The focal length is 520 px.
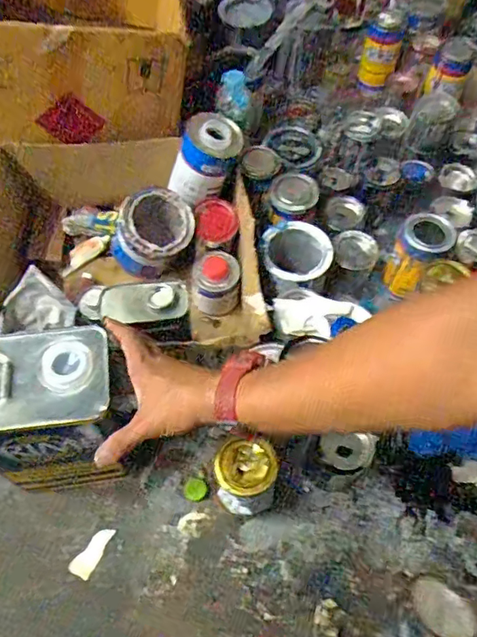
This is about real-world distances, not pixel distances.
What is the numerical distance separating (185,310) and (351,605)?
1.362 ft

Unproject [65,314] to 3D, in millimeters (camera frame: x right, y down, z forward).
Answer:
(-229, -5, 678)

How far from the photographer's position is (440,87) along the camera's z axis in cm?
100.0

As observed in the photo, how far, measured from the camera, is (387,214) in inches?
34.14

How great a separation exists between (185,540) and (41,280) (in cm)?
40.0

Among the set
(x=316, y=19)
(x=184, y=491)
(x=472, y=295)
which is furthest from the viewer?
(x=316, y=19)

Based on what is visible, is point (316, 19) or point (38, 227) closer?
point (38, 227)

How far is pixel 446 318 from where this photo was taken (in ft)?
1.059

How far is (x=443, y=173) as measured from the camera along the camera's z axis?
2.985 ft

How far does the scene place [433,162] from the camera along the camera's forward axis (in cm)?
95.0

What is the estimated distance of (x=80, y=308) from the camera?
2.298ft

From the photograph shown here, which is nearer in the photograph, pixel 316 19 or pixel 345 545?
pixel 345 545

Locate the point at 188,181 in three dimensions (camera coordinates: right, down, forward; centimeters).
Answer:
(-7.6, -20.7, 78.5)

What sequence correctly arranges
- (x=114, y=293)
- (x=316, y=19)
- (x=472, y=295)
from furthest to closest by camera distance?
(x=316, y=19), (x=114, y=293), (x=472, y=295)

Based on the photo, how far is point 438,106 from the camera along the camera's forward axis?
0.913 m

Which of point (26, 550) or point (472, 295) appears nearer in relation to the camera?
point (472, 295)

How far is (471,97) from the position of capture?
1035 mm

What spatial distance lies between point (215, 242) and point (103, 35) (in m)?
0.316

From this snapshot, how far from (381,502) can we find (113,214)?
0.617 m

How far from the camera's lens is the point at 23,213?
31.64 inches

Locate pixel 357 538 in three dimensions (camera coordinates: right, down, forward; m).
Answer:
(0.156, 0.288, 0.679)

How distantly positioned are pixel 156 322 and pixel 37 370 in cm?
16.5

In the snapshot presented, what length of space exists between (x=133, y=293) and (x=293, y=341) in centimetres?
21.1
